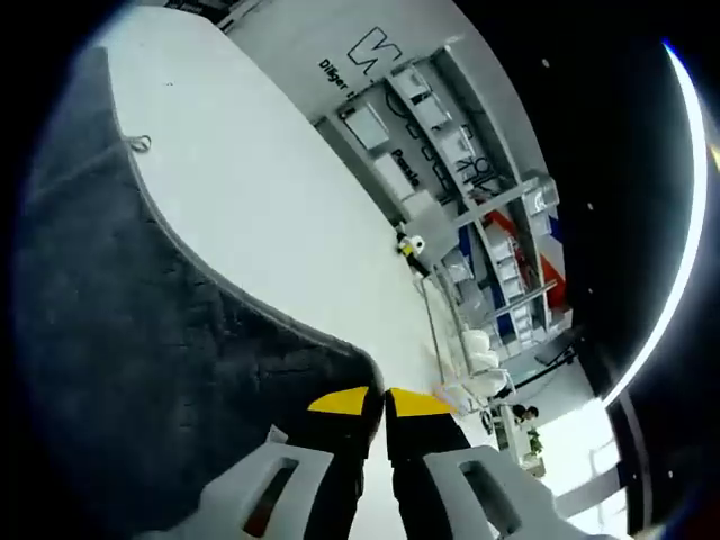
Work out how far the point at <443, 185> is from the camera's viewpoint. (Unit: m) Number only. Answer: 2.50
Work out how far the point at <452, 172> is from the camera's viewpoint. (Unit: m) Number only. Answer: 1.84
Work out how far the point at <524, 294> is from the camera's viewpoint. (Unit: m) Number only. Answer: 2.81
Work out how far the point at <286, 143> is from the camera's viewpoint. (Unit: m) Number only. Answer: 0.47
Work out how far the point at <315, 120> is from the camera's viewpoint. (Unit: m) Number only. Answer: 2.05
